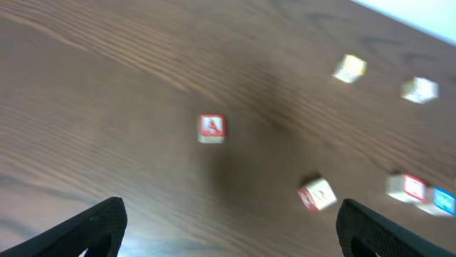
(1) Should the end effector go left or right so it's aligned with the red-faced cube at (211, 122)? Format: JSON
Solution: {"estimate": "left"}
(2) Still short of the red-faced cube at (211, 122) after the jaws advance 0.16 m straight ahead? Format: JSON
Solution: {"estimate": true}
